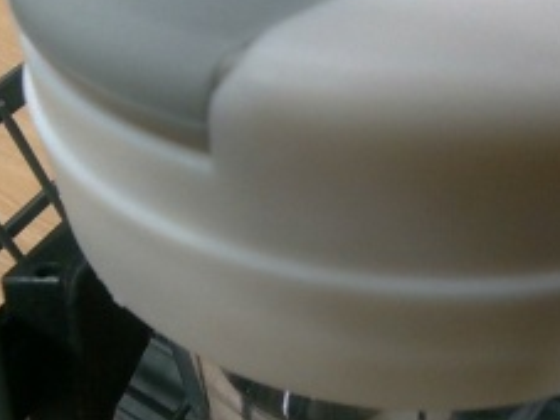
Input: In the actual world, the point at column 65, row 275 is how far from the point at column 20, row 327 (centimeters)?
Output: 1.0 cm
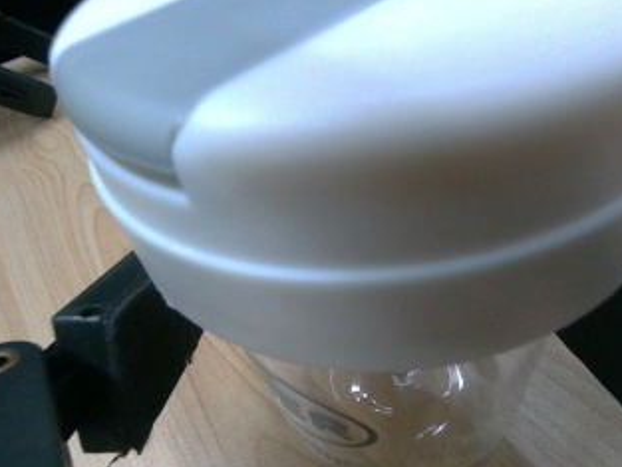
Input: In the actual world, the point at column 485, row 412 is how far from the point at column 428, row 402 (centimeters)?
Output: 2.0 cm
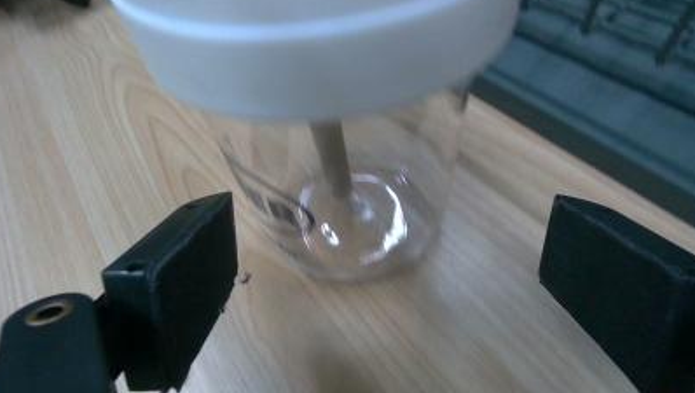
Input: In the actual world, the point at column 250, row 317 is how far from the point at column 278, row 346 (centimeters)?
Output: 1.5 cm
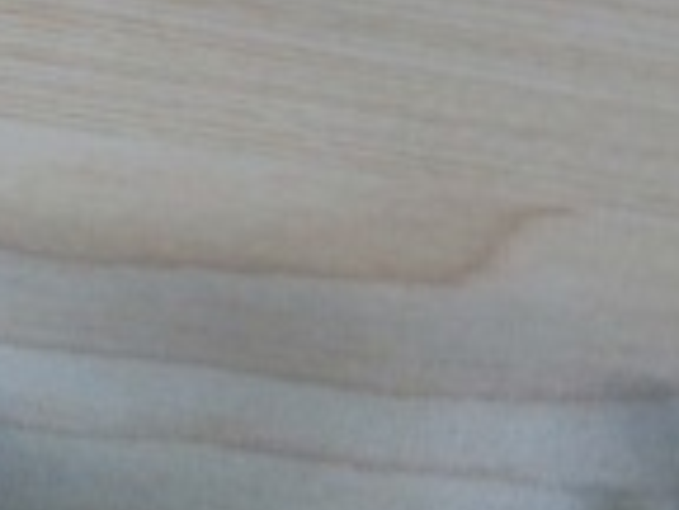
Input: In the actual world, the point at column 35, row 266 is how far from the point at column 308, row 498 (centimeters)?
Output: 4.2 cm
